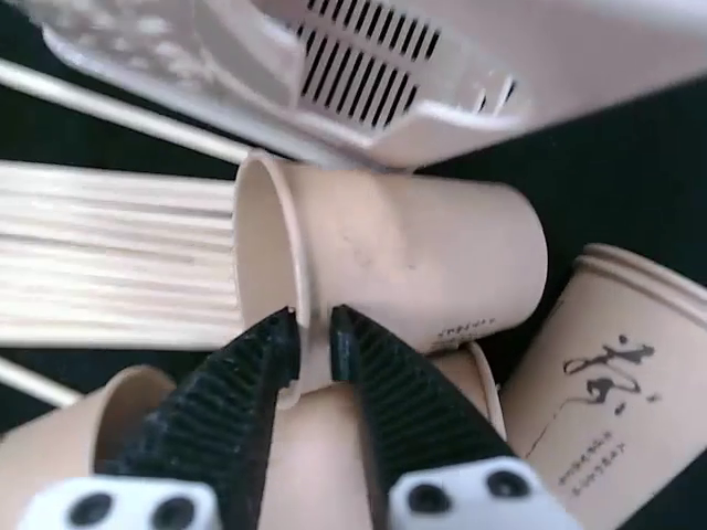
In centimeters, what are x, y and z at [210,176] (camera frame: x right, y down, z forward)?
(-4.9, -2.9, 18.1)

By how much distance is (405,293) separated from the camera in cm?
13.8

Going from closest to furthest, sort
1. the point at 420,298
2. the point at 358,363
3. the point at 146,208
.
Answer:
1. the point at 358,363
2. the point at 420,298
3. the point at 146,208

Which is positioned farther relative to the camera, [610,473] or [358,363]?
[610,473]

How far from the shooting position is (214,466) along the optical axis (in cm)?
8.1

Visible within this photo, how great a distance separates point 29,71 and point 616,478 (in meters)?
0.230

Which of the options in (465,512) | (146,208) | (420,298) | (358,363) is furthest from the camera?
(146,208)

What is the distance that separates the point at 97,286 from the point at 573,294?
0.170 meters

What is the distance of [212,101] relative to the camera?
16.8 centimetres

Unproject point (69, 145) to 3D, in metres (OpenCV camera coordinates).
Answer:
(-0.096, -0.039, 0.174)

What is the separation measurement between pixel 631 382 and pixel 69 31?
0.196 metres

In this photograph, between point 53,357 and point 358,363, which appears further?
point 53,357

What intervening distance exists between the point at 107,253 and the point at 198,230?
0.032m

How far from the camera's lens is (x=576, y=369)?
0.538ft

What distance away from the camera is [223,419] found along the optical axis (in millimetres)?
91

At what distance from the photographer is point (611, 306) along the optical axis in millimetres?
163

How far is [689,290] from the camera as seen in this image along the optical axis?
14.4 centimetres

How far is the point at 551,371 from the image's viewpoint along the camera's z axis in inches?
6.72

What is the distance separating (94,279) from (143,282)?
16 millimetres

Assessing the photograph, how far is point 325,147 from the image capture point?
6.99 inches

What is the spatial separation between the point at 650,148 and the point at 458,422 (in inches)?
6.64

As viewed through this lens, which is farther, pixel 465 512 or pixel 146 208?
pixel 146 208

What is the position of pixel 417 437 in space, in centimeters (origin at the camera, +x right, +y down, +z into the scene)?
(1.2, 3.1, 8.7)
